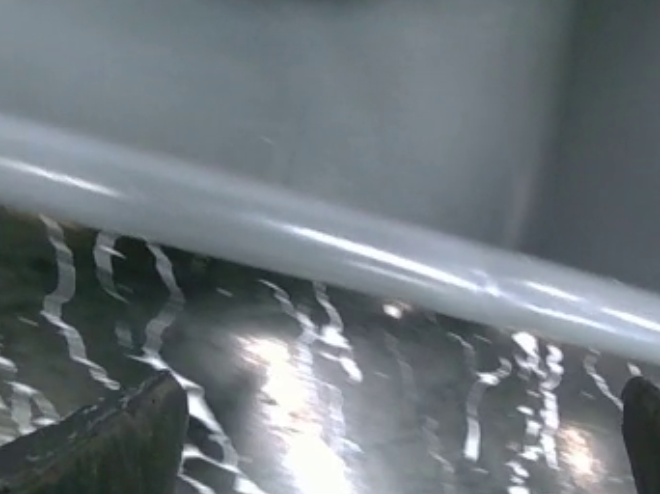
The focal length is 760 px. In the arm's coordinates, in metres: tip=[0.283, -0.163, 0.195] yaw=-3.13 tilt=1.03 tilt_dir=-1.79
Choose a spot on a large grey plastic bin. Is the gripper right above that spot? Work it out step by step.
Large grey plastic bin: pixel (562, 141)
Going straight down, the gripper lands at: (254, 381)
Error right in the picture: about 0.139 m
Error up in the picture: about 0.116 m
Picture right, in the arm's axes = (cos(yaw), sin(yaw)) = (cos(-3.13), sin(-3.13)) = (-1.000, -0.012)
Picture up, in the arm's axes = (-sin(yaw), cos(yaw)) = (0.012, -1.000)
Move = error right * picture right + error up * picture up = 0.139 * (-1.000, -0.012) + 0.116 * (0.012, -1.000) = (-0.138, -0.118) m
Goal = tip + move = (0.283, -0.163) + (-0.138, -0.118) = (0.145, -0.281) m
Distance to move = sqrt((-0.138)^2 + (-0.118)^2) = 0.182 m
Lined up (within 0.02 m)? 0.182 >= 0.02, so no
